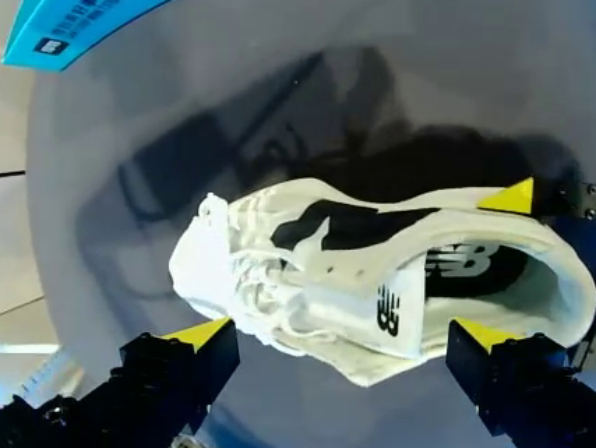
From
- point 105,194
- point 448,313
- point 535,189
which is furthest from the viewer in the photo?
point 105,194

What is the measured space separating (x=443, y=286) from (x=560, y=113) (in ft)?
0.55

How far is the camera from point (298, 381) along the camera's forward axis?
0.27m

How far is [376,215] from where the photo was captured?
0.16 meters

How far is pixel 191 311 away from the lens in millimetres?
306

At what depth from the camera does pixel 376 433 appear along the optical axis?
258 mm

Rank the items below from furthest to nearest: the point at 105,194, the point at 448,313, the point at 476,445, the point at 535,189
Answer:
1. the point at 105,194
2. the point at 476,445
3. the point at 448,313
4. the point at 535,189

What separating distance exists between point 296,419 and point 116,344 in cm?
32.1

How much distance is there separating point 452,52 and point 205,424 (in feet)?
1.77

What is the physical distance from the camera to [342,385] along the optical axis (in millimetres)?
257

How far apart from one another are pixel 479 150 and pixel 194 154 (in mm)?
247

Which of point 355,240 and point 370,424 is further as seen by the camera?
point 370,424

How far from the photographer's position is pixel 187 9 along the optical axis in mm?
246

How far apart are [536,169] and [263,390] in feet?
1.12

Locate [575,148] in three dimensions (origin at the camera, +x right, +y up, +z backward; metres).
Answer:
(0.215, 0.058, -0.149)

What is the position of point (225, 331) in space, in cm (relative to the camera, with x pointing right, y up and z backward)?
(-2.7, -3.8, -10.0)

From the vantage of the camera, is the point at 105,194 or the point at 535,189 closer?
the point at 535,189

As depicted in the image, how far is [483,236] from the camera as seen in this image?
118 millimetres

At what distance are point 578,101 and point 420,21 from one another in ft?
0.49

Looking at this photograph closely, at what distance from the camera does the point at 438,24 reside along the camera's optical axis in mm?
172

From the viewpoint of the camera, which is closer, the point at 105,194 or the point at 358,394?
the point at 358,394

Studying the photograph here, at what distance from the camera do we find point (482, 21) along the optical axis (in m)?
0.16

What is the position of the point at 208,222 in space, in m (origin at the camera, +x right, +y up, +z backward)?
(-0.058, 0.001, -0.184)
